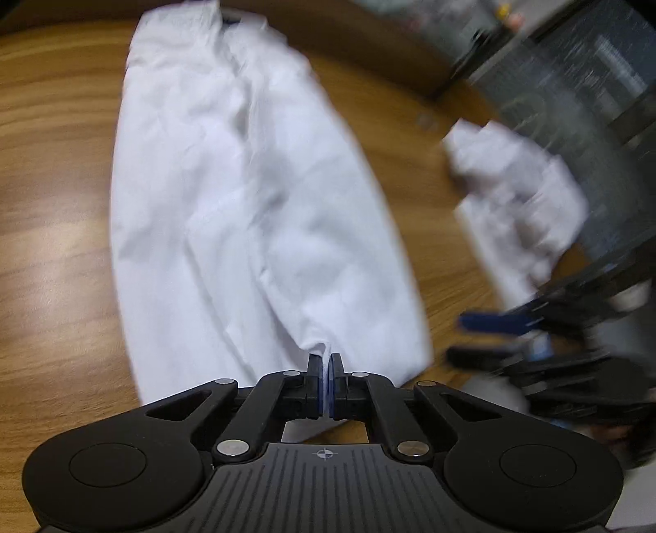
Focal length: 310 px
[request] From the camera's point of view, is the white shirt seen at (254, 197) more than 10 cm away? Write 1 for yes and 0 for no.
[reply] 1
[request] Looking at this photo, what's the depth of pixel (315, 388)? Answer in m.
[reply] 0.097 m
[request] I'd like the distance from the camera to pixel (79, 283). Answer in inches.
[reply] 5.7 in
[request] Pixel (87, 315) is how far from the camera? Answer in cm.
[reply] 14.3 cm
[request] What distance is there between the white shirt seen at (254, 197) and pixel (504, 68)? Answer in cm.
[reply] 77.7 cm
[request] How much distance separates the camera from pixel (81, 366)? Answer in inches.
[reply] 5.1 in
